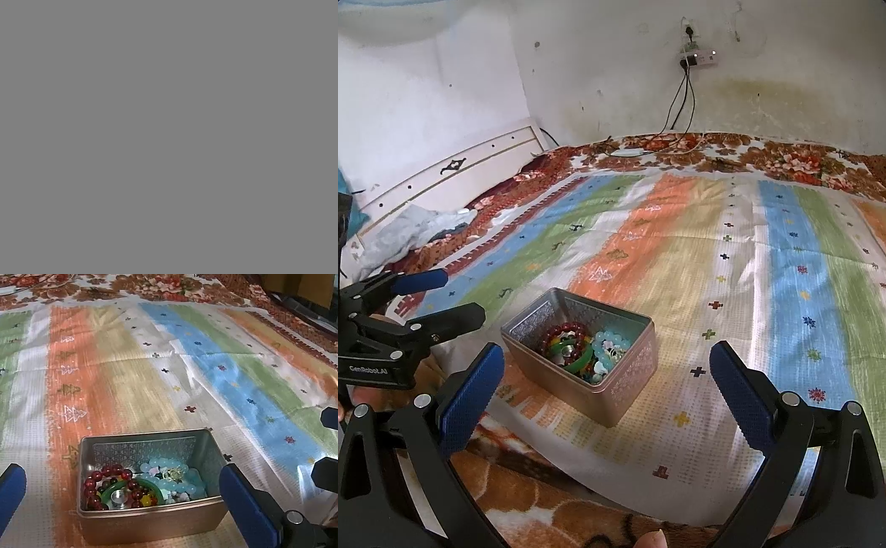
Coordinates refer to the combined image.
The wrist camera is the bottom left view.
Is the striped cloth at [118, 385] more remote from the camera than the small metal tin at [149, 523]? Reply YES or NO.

YES

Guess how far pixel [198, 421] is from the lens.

38.4 cm

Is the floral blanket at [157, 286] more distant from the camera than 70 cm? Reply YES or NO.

YES

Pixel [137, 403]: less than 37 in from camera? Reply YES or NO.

YES

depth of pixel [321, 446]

38.5 cm

